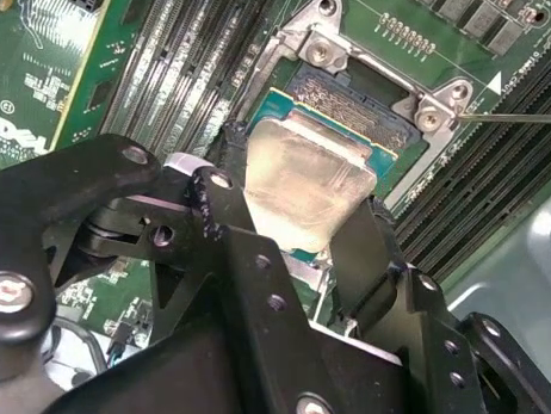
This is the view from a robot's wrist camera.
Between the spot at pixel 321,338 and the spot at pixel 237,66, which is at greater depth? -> the spot at pixel 237,66
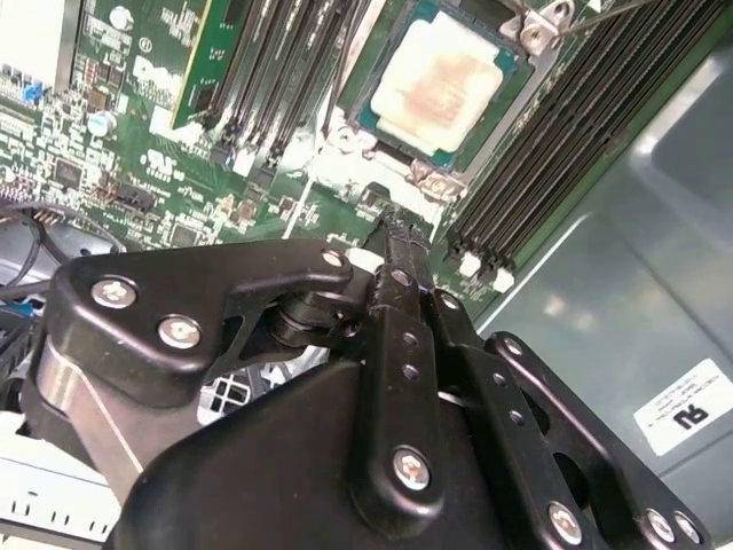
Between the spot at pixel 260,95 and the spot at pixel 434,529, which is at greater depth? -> the spot at pixel 260,95
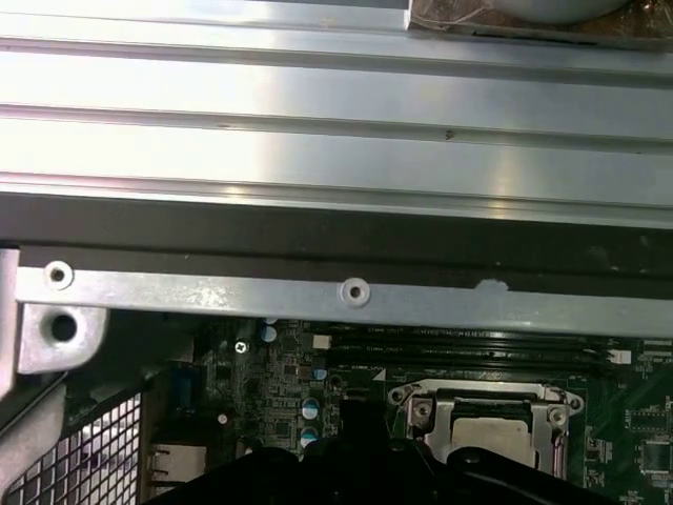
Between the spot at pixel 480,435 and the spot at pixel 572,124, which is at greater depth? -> the spot at pixel 572,124
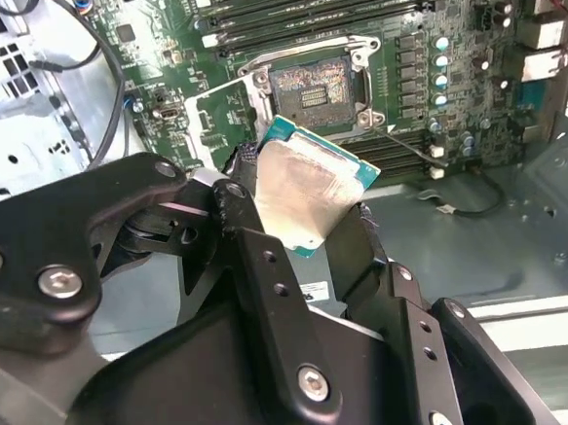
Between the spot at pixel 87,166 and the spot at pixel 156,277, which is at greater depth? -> the spot at pixel 156,277
